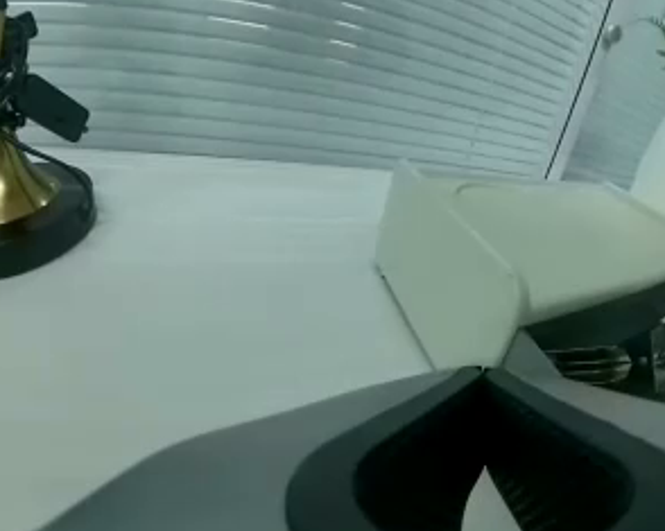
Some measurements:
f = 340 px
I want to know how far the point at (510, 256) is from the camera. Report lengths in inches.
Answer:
5.9 inches.
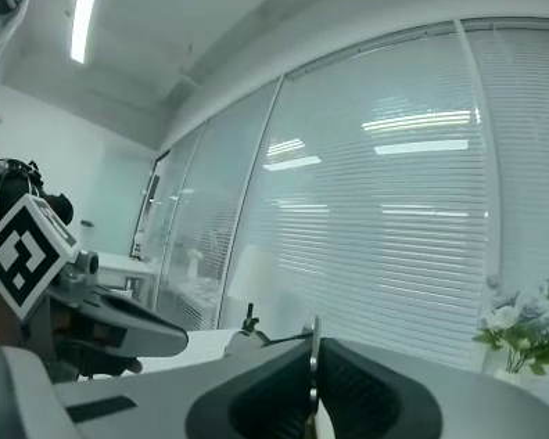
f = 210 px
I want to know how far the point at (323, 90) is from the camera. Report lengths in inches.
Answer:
43.3 inches.
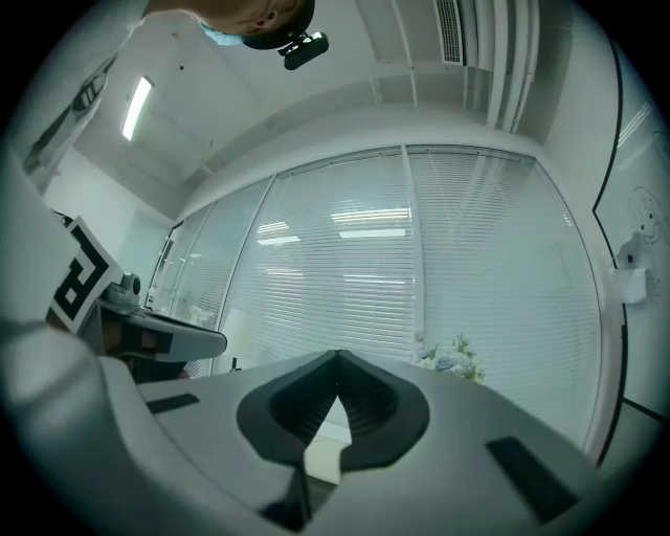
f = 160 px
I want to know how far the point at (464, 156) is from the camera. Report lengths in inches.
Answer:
29.3 inches.
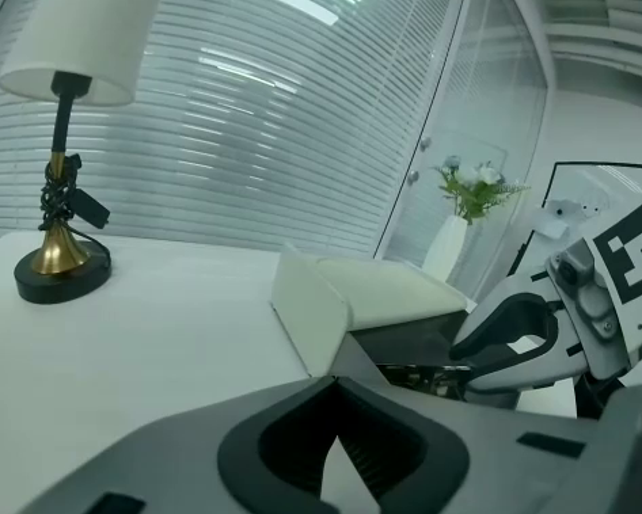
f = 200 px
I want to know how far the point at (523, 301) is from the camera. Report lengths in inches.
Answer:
4.7 inches.
